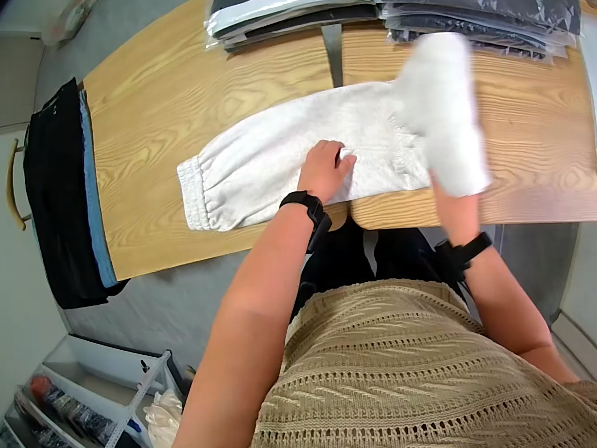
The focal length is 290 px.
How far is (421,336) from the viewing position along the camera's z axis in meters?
0.238

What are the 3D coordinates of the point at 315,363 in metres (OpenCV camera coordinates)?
(0.010, 0.114, 0.218)

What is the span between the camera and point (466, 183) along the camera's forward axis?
0.876ft

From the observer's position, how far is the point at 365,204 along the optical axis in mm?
502

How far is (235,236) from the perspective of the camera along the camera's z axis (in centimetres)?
58.7

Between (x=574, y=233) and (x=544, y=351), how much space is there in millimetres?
1303

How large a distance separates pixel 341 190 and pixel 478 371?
1.190 feet

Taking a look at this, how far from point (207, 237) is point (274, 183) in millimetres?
206

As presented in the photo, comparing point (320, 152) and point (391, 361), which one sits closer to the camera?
point (391, 361)

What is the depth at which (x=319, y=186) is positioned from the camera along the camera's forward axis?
421 millimetres

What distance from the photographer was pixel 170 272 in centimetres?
147.6

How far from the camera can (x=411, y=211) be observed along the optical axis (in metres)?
0.492

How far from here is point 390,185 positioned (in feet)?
1.525

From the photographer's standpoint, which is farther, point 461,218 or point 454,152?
point 461,218

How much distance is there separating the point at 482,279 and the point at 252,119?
1.449ft

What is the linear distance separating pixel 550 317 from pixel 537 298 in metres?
0.161

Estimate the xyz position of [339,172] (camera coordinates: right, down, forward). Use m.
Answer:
(0.062, -0.081, 0.447)

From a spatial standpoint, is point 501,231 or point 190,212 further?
point 501,231

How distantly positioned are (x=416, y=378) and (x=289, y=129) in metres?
0.424

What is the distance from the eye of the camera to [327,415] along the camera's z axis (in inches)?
6.43

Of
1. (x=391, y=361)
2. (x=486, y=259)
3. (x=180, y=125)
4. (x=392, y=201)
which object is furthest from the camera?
(x=180, y=125)

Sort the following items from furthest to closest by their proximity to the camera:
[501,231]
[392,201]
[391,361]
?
[501,231] > [392,201] > [391,361]

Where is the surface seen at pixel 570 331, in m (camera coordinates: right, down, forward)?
(1.259, 0.503, 0.832)
